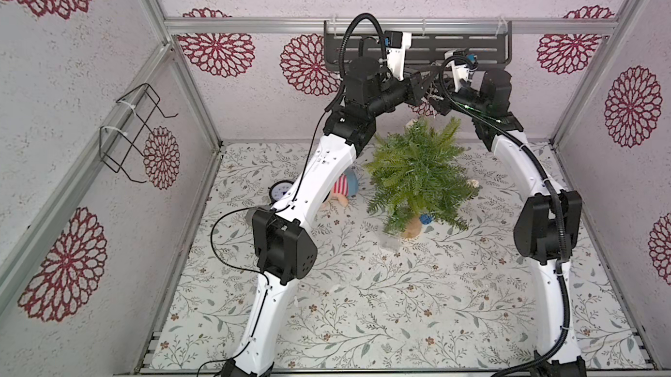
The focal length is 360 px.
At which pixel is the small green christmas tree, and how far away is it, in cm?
(417, 173), 76.4 cm
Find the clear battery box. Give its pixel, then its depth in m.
(385, 241), 0.962 m
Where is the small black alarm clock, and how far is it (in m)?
(279, 188), 1.075 m
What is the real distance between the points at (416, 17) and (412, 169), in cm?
43.7
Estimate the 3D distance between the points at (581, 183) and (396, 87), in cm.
79.7
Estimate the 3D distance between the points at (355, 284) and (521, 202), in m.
0.56
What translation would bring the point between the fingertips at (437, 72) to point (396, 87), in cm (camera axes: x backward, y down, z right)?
5.9, 4.7, -9.3
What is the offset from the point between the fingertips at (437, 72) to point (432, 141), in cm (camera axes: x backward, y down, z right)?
-2.8, 14.5, -0.8
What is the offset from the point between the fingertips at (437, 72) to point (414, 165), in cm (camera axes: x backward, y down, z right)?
0.6, 20.0, -5.1
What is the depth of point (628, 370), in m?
0.80
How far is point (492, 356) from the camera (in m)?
0.81
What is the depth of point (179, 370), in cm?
80.4
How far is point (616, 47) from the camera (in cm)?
97.6
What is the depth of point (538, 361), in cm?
66.1
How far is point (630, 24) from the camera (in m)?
0.93
